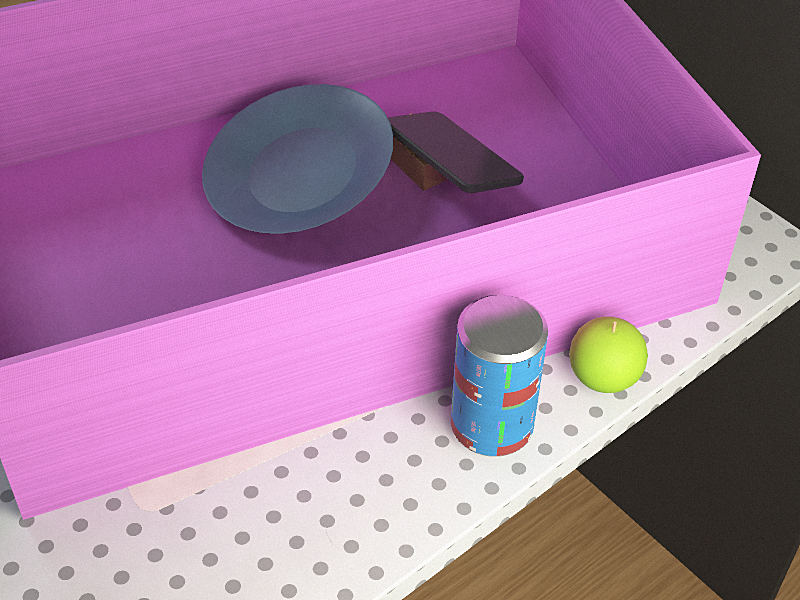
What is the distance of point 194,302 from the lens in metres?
1.101

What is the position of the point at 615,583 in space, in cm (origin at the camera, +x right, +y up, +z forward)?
(32.6, -42.9, 194.1)

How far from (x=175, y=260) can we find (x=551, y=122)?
39.9cm

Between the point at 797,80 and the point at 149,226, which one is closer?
the point at 149,226

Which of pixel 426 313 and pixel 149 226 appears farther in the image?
pixel 149 226

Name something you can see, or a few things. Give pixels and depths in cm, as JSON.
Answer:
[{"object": "can", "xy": [497, 374], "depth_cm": 92.1}, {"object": "phone", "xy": [454, 152], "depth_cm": 116.7}]

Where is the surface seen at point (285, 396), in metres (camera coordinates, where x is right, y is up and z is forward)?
(-0.087, -0.073, 0.973)

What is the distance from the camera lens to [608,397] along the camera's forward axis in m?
1.042

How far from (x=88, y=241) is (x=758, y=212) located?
61.4 centimetres

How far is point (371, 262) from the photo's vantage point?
90.4cm

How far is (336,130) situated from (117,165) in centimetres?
21.1

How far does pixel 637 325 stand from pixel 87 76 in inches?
21.48

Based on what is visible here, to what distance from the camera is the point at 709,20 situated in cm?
138.5

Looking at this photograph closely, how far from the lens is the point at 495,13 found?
131.2 centimetres

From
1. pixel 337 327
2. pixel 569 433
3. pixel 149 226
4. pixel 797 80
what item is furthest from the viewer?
pixel 797 80

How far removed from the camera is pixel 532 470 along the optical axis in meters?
0.992

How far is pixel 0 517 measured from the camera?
957mm

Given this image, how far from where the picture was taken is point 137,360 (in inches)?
34.68
